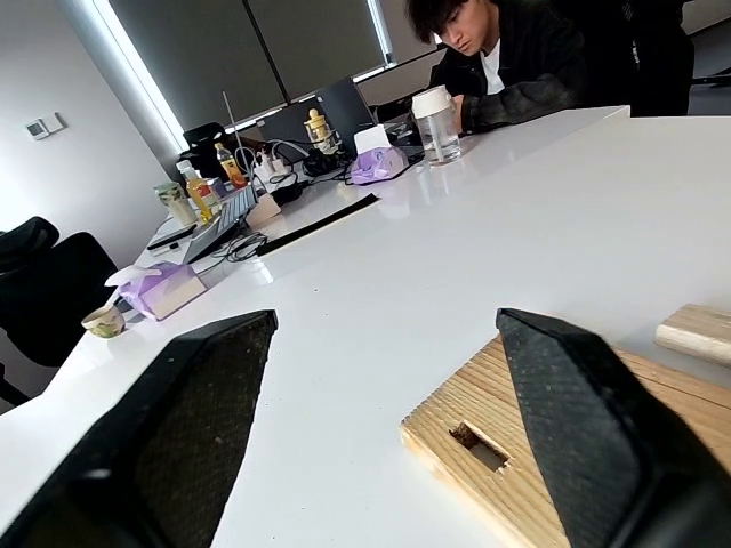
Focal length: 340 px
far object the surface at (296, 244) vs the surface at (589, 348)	the surface at (296, 244)
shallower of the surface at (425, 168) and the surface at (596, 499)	the surface at (596, 499)
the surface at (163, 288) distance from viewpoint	573 millimetres
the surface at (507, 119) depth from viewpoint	859 millimetres
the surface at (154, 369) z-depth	62 millimetres
